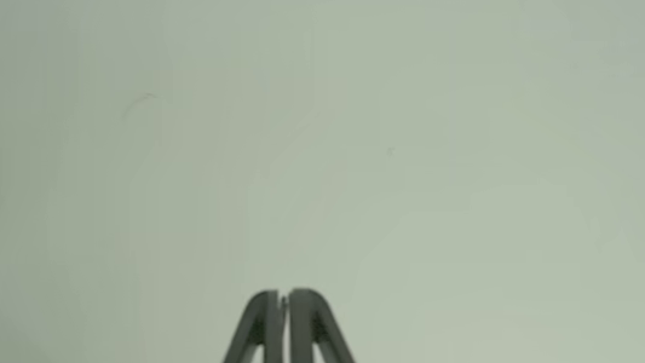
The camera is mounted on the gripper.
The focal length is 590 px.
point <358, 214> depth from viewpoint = 62.8 cm
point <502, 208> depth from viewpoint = 63.6 cm
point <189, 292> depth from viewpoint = 65.0 cm
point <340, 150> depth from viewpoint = 60.0 cm
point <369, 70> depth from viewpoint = 57.2 cm
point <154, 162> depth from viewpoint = 58.9 cm
